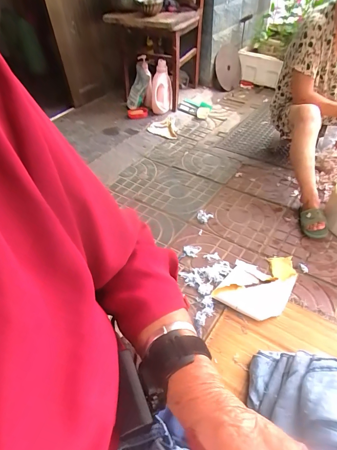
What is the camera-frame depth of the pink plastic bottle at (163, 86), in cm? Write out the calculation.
Edge pixels: (162, 58), (161, 114)
Real size across the view ≈ 31.3 cm
Size in the image = √((162 - 161)² + (114 - 58)²) = 56 px
Focal length ≈ 290 px
Depth = focal length × real size / size in the image = 290 × 31.3 / 56 = 162.1 cm
